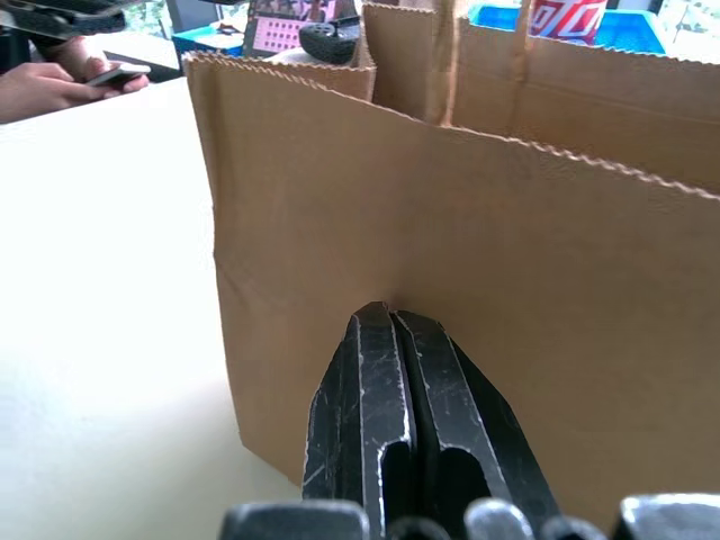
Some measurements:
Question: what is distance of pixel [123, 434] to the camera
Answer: 19 cm

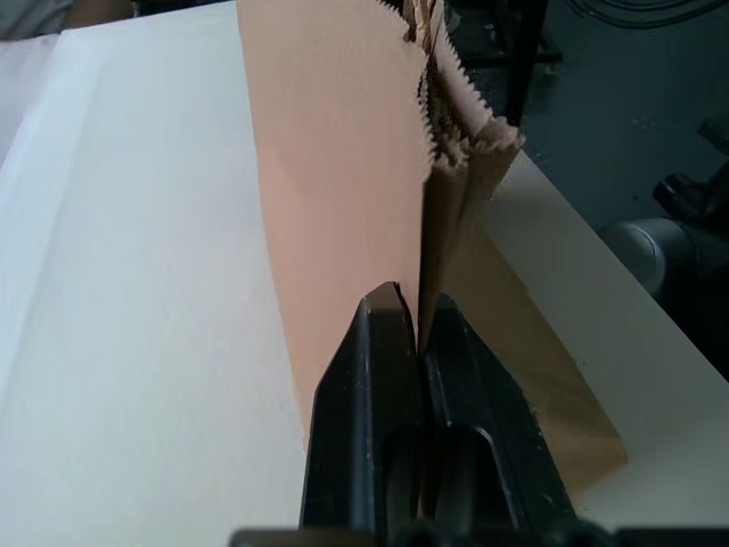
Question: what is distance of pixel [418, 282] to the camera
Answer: 7 cm

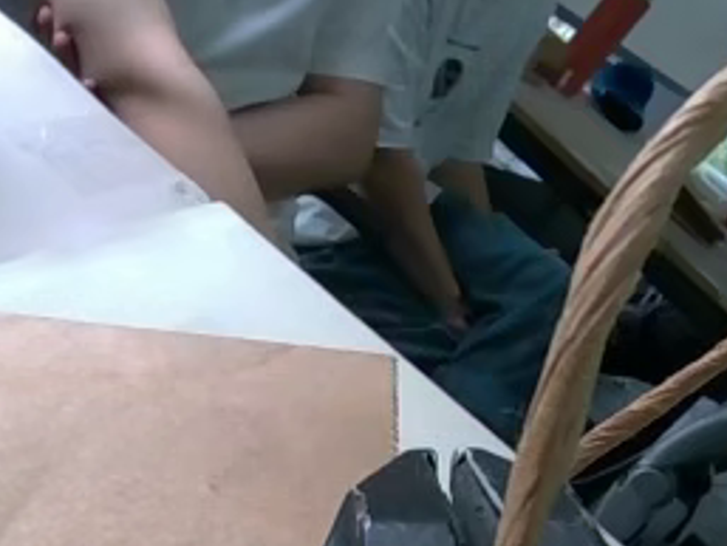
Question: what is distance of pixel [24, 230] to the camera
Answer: 51 cm

